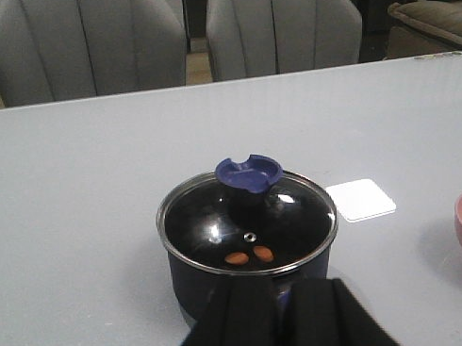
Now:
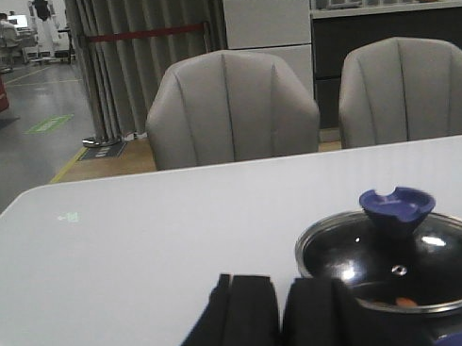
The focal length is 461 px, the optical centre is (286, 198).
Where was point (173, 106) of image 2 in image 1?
[14, 22]
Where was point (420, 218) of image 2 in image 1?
[268, 188]
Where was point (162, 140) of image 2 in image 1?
[5, 63]
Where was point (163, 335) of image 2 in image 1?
[30, 301]
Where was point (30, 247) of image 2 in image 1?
out of view
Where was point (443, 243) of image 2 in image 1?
[291, 203]
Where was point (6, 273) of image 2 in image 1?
out of view
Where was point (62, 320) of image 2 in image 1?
out of view
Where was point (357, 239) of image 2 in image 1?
[217, 202]
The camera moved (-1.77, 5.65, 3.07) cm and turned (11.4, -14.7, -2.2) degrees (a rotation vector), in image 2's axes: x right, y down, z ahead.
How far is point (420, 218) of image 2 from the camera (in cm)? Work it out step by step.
In image 1: (268, 188)
Lens distortion: small
Without the rotation = (268, 188) rotated by (-11.4, 14.7, 2.2) degrees = (388, 284)
Disparity in y = 284 − 218 = 66 px
Pixels from centre = 284 − 198 = 86 px
Depth = (focal length × move down − pixels from centre × move ahead) / disparity = (461 × 5.65 − 86 × 3.07) / 66 = (2604.65 − 264.02) / 66 = 2340.63 / 66 = 35.5 cm
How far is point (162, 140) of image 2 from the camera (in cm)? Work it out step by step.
In image 1: (5, 63)
Lens distortion: small
Without the rotation = (5, 63) rotated by (-11.4, 14.7, 2.2) degrees = (158, 161)
Disparity in y = 161 − 140 = 21 px
Pixels from centre = 161 − 198 = -37 px
Depth = (focal length × move down − pixels from centre × move ahead) / disparity = (461 × 5.65 − (-37) × 3.07) / 21 = (2604.65 − (-113.59)) / 21 = 2718.24 / 21 = 129.4 cm
